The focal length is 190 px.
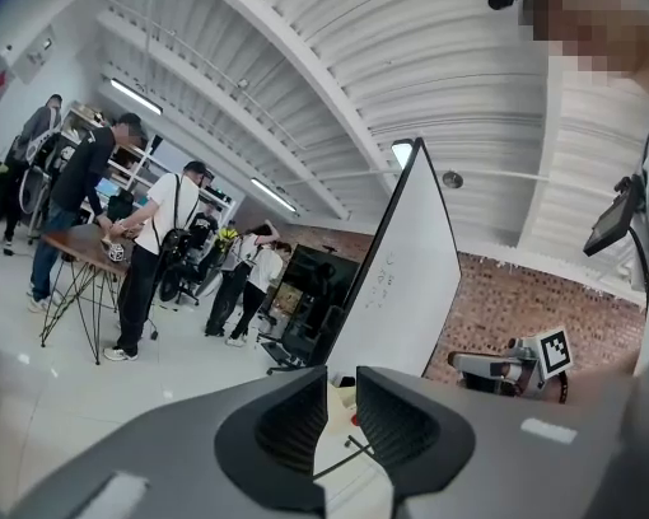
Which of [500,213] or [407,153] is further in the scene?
[500,213]

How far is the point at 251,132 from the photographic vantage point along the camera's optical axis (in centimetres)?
242.9

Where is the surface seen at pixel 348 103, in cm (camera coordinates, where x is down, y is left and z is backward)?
(-149.2, -20.3, -157.0)

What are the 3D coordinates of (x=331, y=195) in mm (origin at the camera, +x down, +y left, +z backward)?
(-1222, -125, -3573)

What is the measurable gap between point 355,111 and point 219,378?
2825mm

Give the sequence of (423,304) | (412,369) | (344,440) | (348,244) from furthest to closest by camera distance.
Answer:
(348,244)
(344,440)
(412,369)
(423,304)

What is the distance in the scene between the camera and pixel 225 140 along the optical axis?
10.394 ft

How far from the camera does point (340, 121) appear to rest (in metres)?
1.66

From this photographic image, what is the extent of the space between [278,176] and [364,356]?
397.7 cm

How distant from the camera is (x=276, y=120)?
7.368 ft

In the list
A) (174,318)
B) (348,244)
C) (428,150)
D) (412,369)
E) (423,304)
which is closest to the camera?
(423,304)

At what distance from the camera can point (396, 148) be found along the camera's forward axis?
1.40m

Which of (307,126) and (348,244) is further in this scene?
(348,244)

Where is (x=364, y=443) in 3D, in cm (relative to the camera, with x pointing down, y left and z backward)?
(163.7, -33.9, -125.2)

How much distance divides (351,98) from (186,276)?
3.27 m

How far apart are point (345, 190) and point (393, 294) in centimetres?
298.4

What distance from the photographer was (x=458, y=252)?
2.26 metres

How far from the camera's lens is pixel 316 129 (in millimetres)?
2148

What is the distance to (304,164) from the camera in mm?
3034

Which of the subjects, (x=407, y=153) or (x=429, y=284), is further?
(x=407, y=153)

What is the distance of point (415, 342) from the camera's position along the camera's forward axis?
2.660 feet

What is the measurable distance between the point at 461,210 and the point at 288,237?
3.99 meters

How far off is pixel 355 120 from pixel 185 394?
109.37 inches
